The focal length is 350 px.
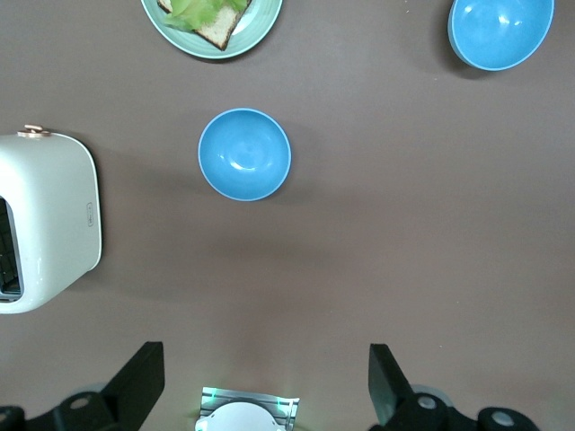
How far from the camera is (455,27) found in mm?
488

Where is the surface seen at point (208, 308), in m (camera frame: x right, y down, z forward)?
(-0.150, 0.164, 0.642)

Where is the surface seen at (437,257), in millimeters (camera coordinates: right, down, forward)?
(261, 67, 617)

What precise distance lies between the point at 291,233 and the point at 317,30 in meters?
0.315

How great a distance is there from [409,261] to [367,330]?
0.157 metres

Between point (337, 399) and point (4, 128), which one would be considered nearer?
point (4, 128)

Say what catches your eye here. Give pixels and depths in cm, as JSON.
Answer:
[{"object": "green plate", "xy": [261, 20], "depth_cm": 49.1}, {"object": "blue bowl", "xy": [244, 153], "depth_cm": 54.8}, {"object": "brown table", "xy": [377, 270], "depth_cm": 62.3}, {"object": "white toaster", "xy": [49, 229], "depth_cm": 45.0}]

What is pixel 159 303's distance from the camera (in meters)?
0.637

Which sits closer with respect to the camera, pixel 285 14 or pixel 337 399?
pixel 285 14

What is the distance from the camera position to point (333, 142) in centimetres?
55.4

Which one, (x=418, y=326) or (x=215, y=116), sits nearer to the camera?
(x=215, y=116)

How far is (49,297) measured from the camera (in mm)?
484

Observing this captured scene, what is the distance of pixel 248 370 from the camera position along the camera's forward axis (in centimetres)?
68.5

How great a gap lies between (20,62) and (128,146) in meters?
0.188

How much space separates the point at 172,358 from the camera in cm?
67.5

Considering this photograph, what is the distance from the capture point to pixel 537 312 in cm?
65.4

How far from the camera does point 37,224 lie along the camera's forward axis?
0.429 m

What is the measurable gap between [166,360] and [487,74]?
0.750 m
